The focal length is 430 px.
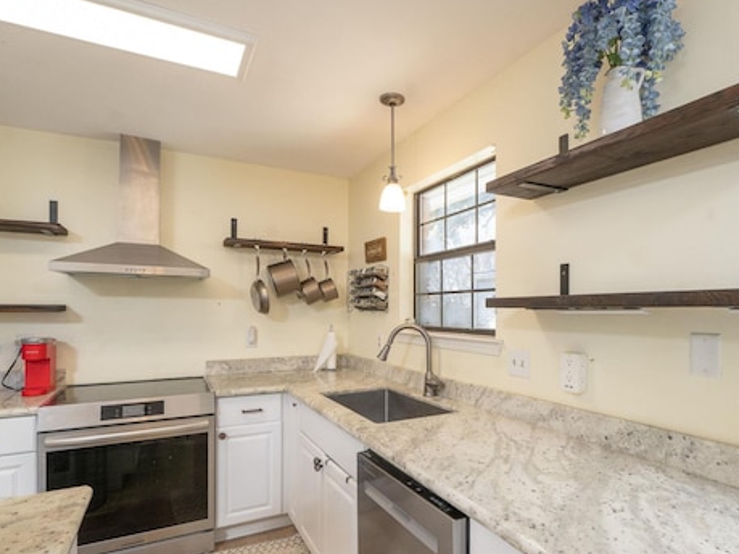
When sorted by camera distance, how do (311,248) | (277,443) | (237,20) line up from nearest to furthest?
(237,20) → (277,443) → (311,248)

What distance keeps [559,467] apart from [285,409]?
1724mm

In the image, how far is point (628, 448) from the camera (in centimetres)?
122

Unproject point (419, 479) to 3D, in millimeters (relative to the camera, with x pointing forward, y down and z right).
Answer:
(1120, 551, 139)

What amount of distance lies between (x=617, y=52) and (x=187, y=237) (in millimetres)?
2648

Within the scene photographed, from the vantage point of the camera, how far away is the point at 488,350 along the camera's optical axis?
1864 millimetres

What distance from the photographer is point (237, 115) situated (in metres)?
2.42

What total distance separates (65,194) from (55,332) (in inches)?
32.6

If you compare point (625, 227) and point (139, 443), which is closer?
point (625, 227)

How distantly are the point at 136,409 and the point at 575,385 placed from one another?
2074 millimetres

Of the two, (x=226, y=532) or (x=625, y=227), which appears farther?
(x=226, y=532)

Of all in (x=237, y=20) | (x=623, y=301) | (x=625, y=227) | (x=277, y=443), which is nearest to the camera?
(x=623, y=301)

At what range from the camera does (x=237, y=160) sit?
3.12m

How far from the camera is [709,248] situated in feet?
3.56

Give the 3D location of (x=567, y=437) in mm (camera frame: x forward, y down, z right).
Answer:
(1394, 555, 687)

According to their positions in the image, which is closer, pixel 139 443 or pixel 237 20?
pixel 237 20

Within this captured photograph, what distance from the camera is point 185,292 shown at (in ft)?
9.69

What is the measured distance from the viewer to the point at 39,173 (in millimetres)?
2702

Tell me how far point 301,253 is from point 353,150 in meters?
0.86

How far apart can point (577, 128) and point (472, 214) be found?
0.88 metres

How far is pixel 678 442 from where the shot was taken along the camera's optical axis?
3.60 feet

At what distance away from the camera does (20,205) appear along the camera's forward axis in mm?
2642

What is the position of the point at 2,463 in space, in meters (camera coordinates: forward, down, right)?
(2.03, 0.86, -1.66)
